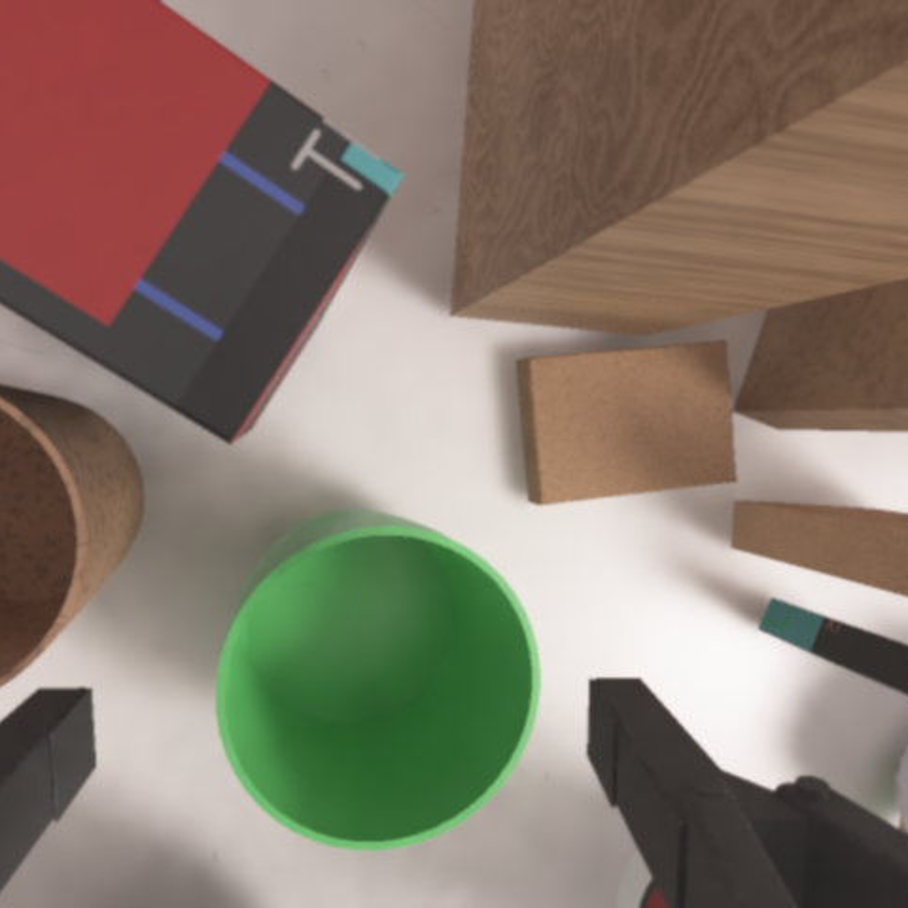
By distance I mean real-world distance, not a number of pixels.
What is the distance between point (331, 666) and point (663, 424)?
5.5 in

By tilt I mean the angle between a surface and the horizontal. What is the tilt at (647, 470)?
0°

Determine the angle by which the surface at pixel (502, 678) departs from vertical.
2°

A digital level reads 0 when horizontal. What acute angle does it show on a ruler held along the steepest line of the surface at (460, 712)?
87°

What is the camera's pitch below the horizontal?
77°

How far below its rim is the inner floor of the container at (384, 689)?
2.9 in

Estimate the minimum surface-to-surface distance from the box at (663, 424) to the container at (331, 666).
1.4 in

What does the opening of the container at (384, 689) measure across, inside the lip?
3.1 in

